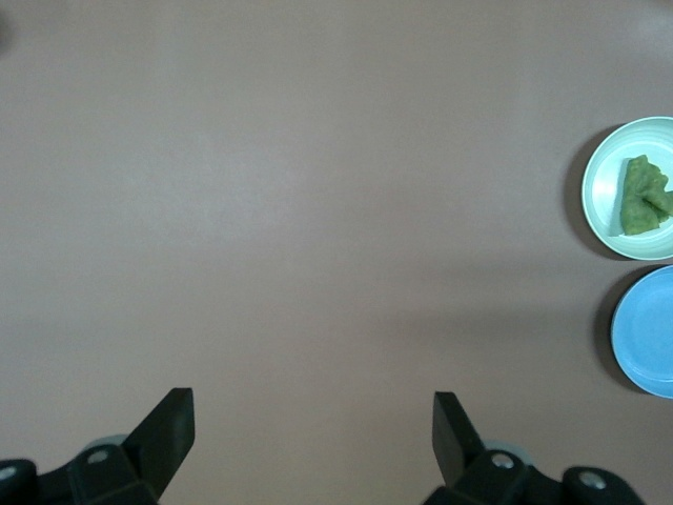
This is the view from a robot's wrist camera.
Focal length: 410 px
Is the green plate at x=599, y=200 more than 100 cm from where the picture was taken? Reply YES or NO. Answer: NO.
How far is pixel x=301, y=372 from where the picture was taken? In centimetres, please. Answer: ~61.0 cm.
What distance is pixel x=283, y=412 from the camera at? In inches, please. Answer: ~24.2 in.
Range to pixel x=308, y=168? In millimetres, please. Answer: ~590 mm.
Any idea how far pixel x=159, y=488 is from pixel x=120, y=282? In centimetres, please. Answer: ~55.8 cm.
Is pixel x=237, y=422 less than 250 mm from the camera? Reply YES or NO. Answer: NO.
